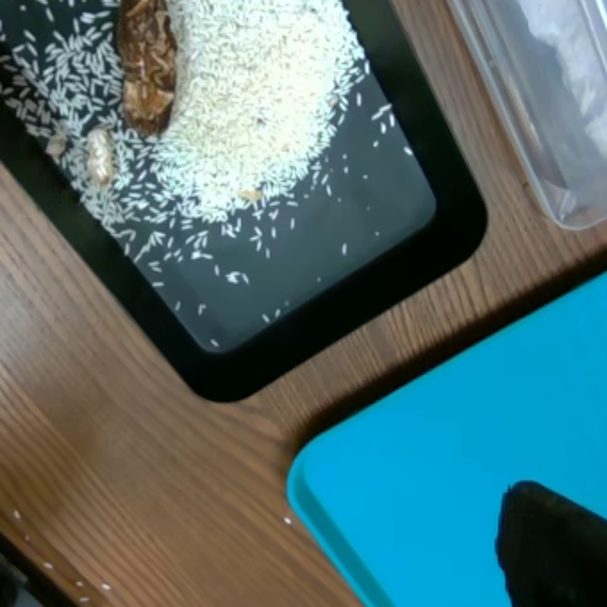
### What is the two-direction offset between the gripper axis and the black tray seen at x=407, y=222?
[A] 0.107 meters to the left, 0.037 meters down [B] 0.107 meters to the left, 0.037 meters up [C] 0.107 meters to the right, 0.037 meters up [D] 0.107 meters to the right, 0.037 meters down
[D] 0.107 meters to the right, 0.037 meters down

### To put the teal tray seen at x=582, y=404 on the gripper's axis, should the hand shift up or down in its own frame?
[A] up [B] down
[B] down

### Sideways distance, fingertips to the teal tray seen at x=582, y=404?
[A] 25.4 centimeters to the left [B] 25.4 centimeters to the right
[B] 25.4 centimeters to the right

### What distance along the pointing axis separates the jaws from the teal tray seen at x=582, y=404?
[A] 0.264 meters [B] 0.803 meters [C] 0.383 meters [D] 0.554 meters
[A] 0.264 meters

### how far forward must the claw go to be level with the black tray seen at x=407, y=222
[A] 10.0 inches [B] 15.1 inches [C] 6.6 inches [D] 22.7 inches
[A] 10.0 inches

